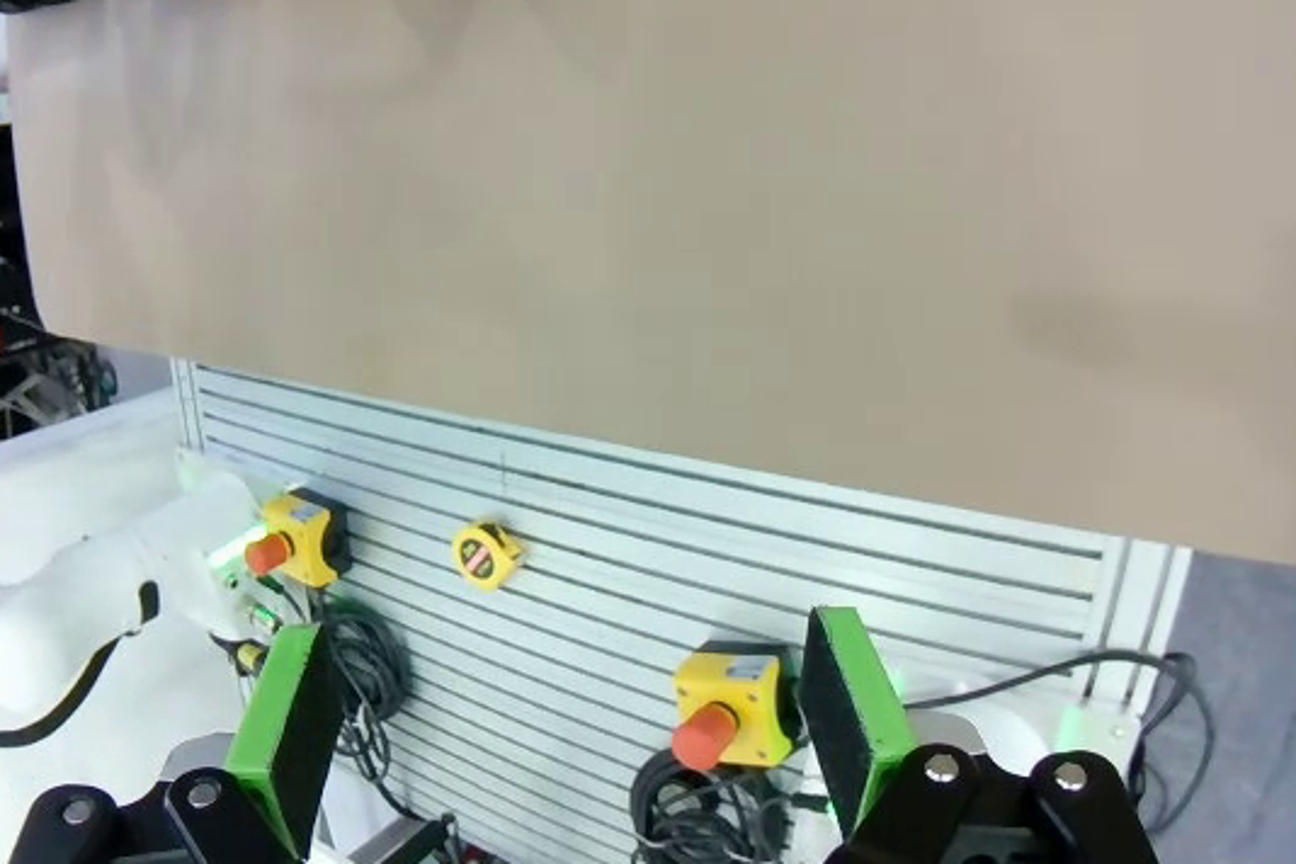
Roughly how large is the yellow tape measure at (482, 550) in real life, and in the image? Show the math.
Physical size: about 5.8 cm
Edge pixels: (462, 530), (508, 576)
Apparent size = sqrt((508 - 462)^2 + (576 - 530)^2) = 65 px
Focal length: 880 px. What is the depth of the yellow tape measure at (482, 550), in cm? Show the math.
Depth = focal length * physical size / apparent size = 880 * 5.8 / 65 = 78.5 cm
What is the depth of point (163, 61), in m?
0.653
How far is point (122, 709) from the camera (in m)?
1.913
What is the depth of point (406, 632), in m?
0.893
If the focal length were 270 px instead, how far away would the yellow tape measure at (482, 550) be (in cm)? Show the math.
Depth = focal length * physical size / apparent size = 270 * 5.8 / 65 = 24.1 cm
